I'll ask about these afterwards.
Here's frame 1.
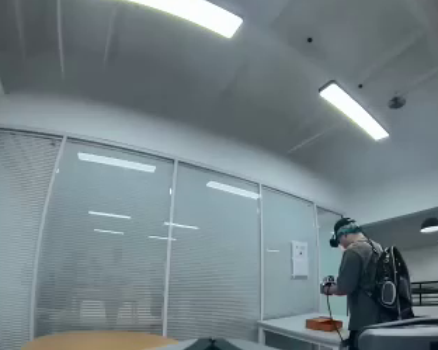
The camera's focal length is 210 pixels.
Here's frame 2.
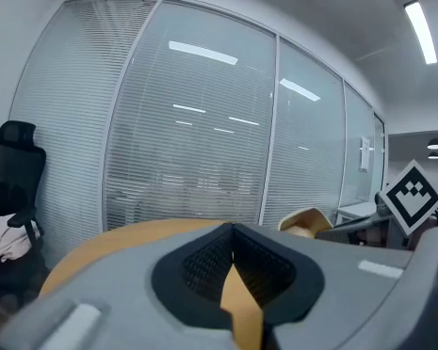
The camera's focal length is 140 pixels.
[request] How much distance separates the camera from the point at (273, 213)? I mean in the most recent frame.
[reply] 3.6 feet.
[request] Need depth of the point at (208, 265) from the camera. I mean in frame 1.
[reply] Its depth is about 6.3 feet.
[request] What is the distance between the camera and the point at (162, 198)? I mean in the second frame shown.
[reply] Maybe 2.9 feet.
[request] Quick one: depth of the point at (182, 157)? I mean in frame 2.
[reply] Around 2.9 feet.
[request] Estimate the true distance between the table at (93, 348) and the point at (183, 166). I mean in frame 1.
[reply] Roughly 6.0 feet in a straight line.
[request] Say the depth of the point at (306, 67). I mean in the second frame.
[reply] I'd estimate 3.3 feet.
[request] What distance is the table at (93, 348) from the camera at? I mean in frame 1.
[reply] It's 2.6 feet away.
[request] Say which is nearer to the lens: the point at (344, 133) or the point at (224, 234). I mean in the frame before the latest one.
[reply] The nearer one is the point at (224, 234).
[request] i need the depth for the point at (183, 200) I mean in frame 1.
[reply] 6.9 feet, roughly.
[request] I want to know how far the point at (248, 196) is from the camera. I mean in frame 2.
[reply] The point at (248, 196) sits about 3.4 feet away.
